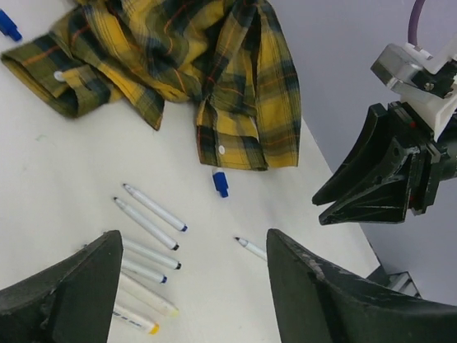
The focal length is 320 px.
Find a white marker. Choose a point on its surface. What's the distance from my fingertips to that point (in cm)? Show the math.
Where the fingertips would meet: pixel (193, 237), depth ≈ 14.9 cm
White marker: pixel (133, 214), depth ≈ 33.2 cm
Ahead = object depth - fingertip depth = 33.2 - 14.9 = 18.3 cm
Right of the fingertips ≈ -6.4 cm
Down from the fingertips ≈ 0.0 cm
Distance = sqrt(ahead^2 + right^2 + down^2) = sqrt(18.3^2 + (-6.4)^2 + 0.0^2) = 19.4 cm
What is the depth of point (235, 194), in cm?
43.7
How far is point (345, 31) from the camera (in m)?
0.622
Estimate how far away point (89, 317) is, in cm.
10.0
